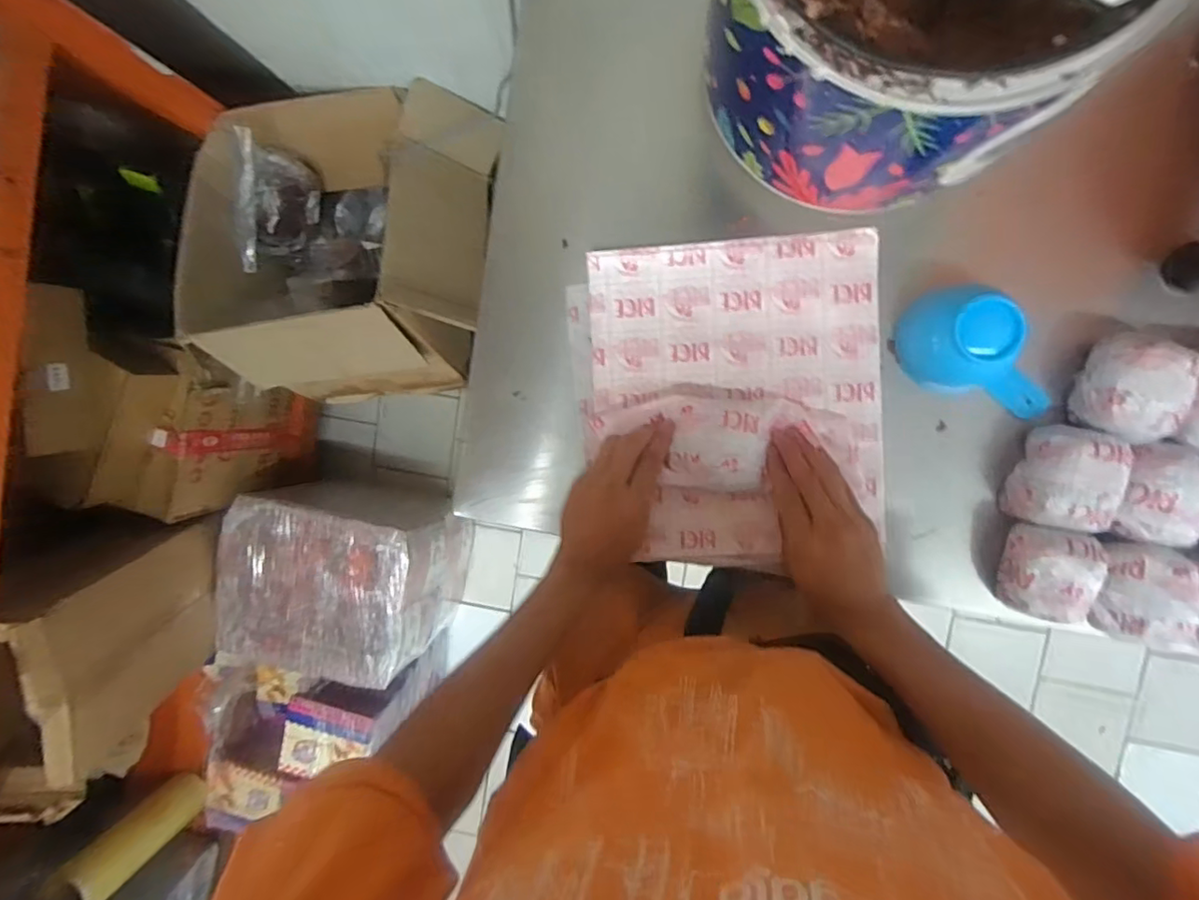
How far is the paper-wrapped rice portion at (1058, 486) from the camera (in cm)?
46.8
